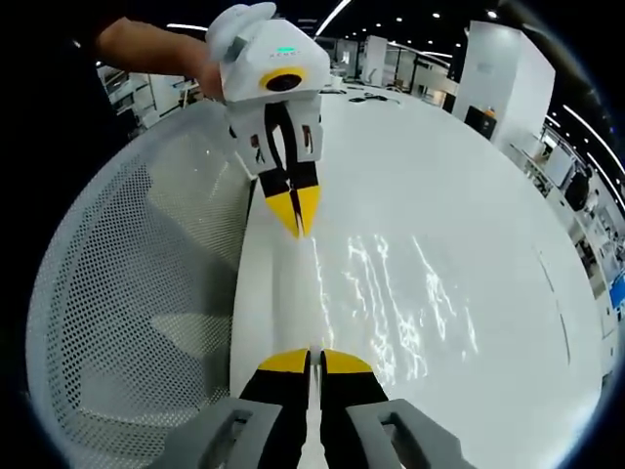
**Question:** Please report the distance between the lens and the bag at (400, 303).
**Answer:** approximately 19.7 cm

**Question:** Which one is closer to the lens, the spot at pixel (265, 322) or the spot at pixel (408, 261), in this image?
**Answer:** the spot at pixel (265, 322)

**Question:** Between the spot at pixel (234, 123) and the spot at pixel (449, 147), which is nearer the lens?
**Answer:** the spot at pixel (234, 123)

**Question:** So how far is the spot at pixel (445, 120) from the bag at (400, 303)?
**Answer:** approximately 119.5 cm

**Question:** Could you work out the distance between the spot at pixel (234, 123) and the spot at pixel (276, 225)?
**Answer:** approximately 13.8 cm

